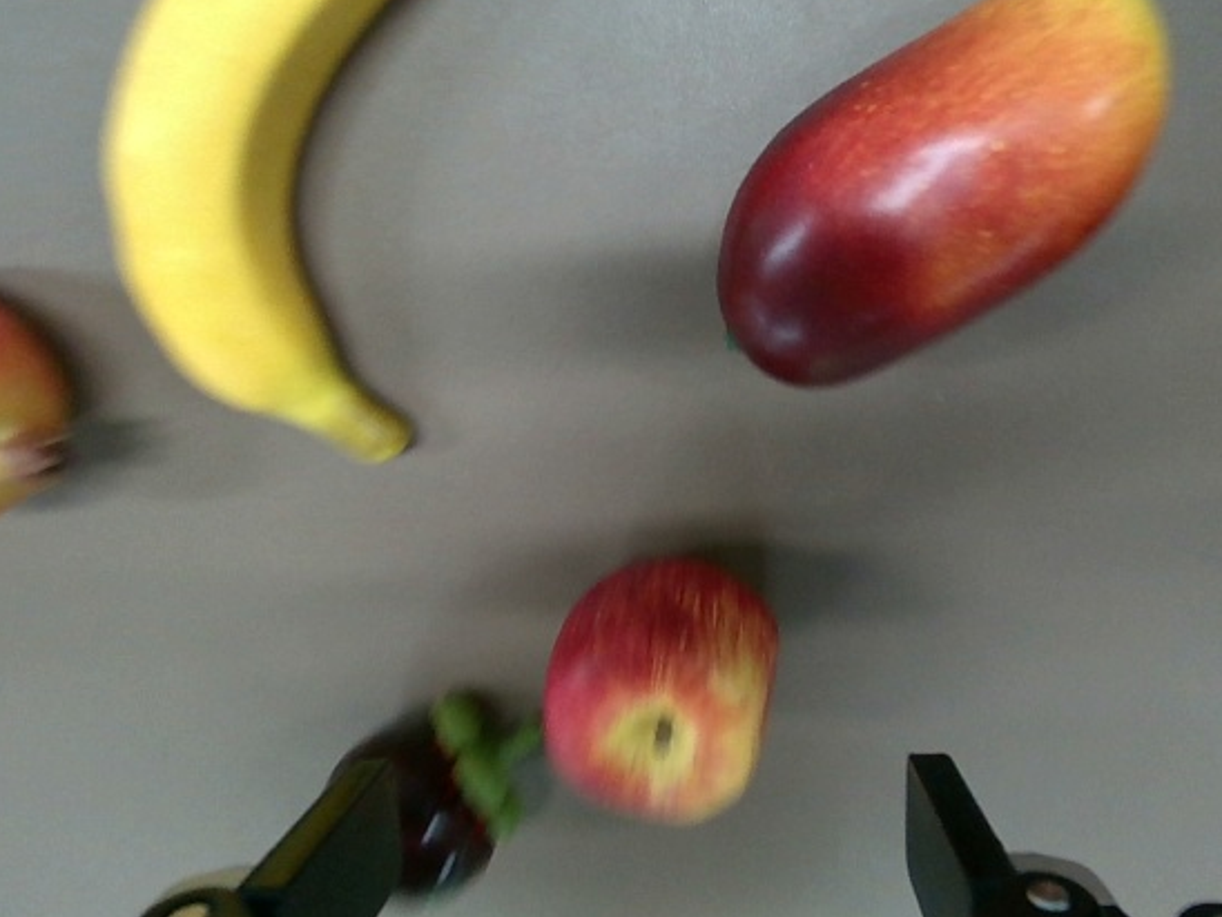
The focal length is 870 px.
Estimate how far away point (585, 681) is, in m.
0.236
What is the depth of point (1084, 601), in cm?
28.4
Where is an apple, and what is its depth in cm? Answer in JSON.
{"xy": [661, 686], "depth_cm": 23.2}
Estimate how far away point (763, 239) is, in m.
0.200
